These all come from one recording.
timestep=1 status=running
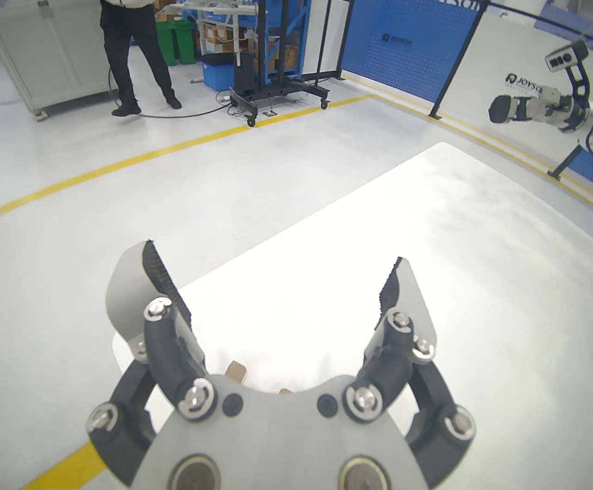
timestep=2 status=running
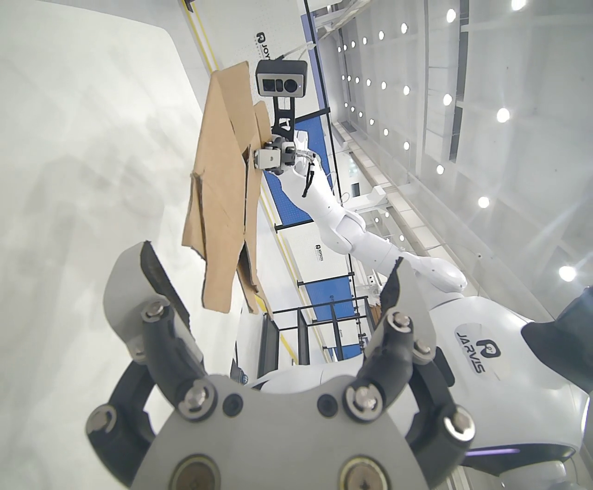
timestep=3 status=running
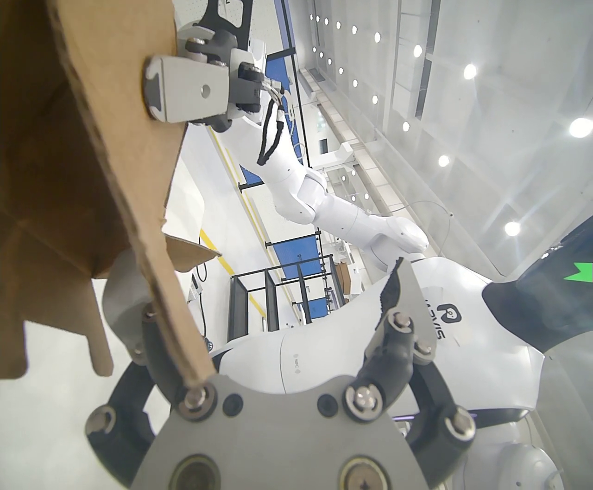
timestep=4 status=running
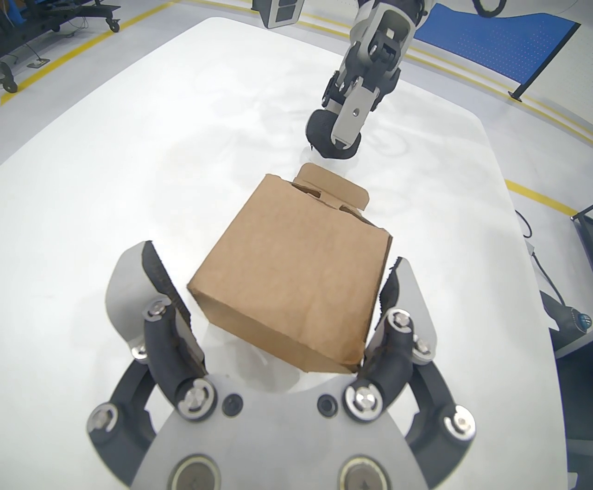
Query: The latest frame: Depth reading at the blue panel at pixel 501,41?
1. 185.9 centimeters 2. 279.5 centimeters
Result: 1
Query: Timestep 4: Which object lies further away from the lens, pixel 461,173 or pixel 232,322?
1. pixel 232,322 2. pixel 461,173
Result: 2
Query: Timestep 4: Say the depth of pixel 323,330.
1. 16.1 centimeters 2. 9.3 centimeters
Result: 2
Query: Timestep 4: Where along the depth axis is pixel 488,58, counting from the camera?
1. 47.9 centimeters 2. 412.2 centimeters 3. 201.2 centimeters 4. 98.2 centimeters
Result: 3
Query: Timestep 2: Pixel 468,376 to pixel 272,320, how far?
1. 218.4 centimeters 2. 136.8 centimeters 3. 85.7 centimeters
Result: 1
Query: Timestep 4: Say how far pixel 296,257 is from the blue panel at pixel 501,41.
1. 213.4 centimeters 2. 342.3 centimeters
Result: 2
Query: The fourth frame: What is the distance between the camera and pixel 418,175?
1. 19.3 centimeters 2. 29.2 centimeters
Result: 2
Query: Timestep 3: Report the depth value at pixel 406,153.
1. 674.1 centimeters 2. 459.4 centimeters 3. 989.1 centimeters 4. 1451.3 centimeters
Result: 2
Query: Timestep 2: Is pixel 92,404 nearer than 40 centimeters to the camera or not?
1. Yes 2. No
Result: 1
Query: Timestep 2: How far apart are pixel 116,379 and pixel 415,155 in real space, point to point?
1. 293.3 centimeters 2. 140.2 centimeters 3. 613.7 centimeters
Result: 3
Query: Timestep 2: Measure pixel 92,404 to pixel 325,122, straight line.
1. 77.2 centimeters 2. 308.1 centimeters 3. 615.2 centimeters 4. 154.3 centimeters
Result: 2
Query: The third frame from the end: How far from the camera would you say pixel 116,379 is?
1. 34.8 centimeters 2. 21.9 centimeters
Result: 2
